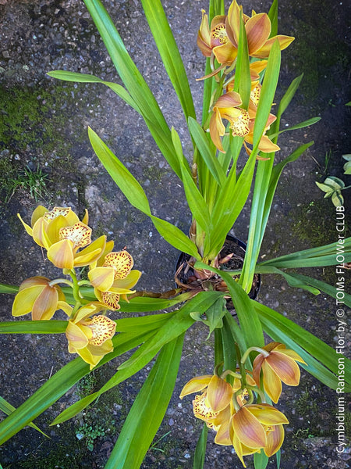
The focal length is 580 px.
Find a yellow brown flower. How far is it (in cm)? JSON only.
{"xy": [277, 368], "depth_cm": 66.8}
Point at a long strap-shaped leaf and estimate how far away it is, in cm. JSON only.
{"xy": [260, 166], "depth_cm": 88.6}
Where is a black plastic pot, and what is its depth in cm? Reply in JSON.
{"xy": [226, 266], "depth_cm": 116.2}
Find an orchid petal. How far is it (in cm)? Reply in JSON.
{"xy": [249, 429], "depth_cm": 65.0}
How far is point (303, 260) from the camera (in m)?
0.970
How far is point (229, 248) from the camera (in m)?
1.153
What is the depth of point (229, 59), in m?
0.735
